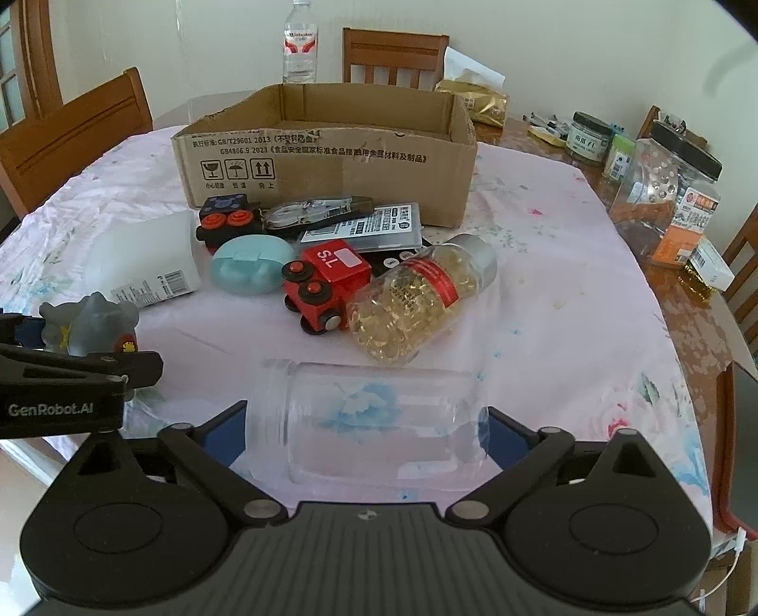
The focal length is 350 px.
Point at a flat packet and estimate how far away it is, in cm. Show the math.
Location: (374, 227)
Edge pixels: (299, 237), (421, 225)
Apparent size = sqrt((421 - 299)^2 + (237 - 225)^2) = 123 px
Real size ≈ 8.5 cm
Depth = focal length * real size / apparent size = 350 * 8.5 / 123 = 24.2 cm
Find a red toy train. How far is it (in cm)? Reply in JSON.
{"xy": [322, 289], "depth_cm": 19.1}
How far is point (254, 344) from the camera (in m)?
0.199
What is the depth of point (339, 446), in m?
0.109
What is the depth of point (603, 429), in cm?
16.7
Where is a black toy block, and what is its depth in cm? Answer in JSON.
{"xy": [227, 222], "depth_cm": 23.6}
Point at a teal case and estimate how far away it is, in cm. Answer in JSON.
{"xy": [250, 265], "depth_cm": 21.5}
